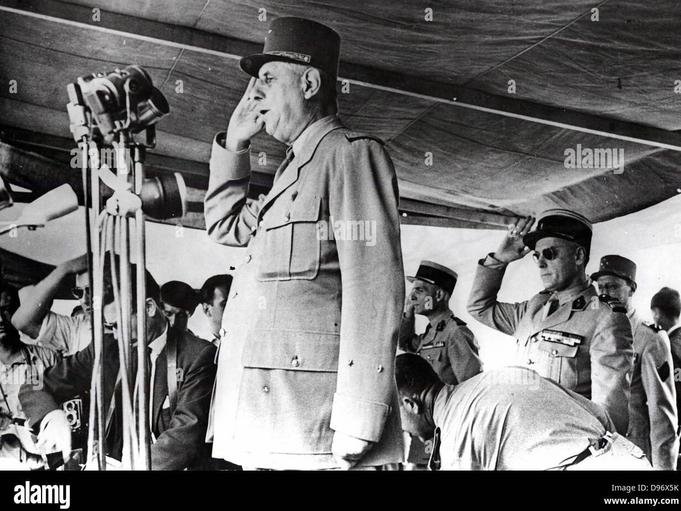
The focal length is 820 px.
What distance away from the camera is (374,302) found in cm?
326

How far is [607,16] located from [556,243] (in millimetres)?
1027

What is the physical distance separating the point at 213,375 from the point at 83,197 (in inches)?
37.3

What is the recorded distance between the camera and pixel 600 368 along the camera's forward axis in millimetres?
3540

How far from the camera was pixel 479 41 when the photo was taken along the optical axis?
142 inches

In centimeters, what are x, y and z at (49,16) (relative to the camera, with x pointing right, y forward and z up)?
(-124, 347, 101)

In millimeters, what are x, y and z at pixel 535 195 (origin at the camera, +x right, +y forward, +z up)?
(876, 3656, 270)

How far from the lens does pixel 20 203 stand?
3516 millimetres

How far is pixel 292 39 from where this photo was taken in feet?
11.4

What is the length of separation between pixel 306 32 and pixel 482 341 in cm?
153

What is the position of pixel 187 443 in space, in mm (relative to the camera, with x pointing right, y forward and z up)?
(-636, 3392, -782)

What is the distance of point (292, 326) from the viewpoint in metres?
3.27

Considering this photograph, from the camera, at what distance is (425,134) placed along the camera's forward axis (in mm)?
3606

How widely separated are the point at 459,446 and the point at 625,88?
178 cm

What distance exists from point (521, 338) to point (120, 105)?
6.60ft

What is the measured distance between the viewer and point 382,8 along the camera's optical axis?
3540 millimetres

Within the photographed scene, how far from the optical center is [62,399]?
3419 millimetres
